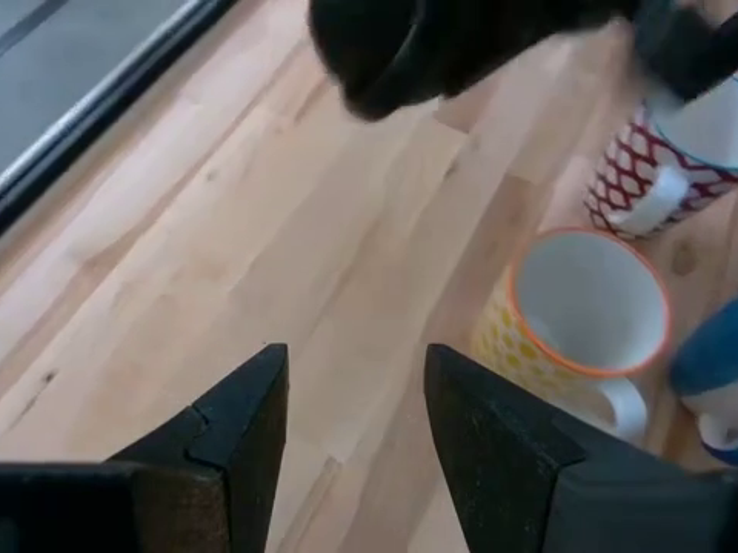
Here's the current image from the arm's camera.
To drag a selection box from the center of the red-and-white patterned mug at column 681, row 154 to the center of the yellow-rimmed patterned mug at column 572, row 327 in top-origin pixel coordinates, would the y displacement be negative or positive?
Positive.
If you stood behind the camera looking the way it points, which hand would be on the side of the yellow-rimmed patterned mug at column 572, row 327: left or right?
Right.
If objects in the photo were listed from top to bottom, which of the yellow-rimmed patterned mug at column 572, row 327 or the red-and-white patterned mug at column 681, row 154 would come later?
The yellow-rimmed patterned mug.
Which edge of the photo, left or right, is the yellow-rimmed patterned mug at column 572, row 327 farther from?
Left.
